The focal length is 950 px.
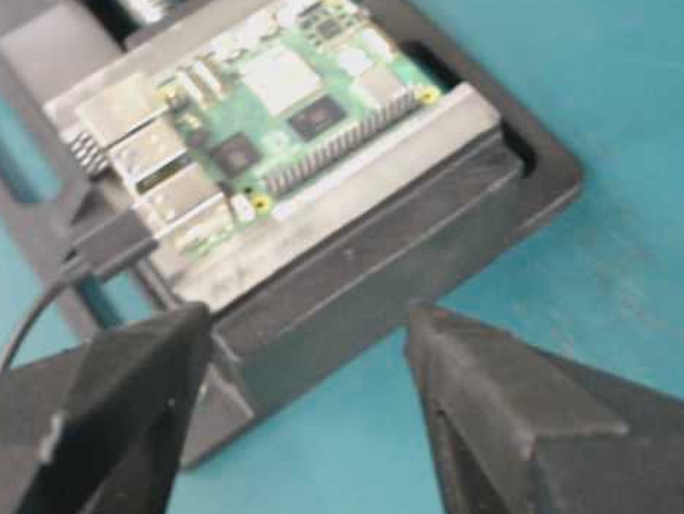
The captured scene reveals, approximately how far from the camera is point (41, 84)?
13.17 inches

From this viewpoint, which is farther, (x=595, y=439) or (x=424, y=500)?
(x=424, y=500)

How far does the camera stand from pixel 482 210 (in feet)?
0.893

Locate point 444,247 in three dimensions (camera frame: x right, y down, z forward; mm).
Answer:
(29, -3, 276)

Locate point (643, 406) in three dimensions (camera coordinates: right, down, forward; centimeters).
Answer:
(2.9, 1.4, 9.3)

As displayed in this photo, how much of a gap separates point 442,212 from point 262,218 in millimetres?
50

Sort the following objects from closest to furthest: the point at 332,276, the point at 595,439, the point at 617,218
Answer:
the point at 595,439
the point at 332,276
the point at 617,218

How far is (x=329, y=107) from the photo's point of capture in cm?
27.8

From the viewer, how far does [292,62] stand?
287 millimetres

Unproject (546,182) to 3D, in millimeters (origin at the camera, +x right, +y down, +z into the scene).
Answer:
(65, -23, 305)

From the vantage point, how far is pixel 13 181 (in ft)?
1.131

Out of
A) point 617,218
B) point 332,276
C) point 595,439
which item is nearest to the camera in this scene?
point 595,439

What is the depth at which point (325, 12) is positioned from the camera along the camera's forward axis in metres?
0.295

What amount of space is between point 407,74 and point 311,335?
8.2 cm

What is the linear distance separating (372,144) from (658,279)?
0.103m

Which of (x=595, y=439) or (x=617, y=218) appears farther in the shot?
(x=617, y=218)

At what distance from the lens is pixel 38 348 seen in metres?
0.305

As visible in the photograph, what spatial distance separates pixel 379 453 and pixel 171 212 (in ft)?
0.320

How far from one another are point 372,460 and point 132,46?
151mm

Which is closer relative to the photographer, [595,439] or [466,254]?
[595,439]

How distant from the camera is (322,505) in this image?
0.280m

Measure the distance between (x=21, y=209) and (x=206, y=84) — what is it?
0.092 meters

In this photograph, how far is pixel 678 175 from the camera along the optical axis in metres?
0.316
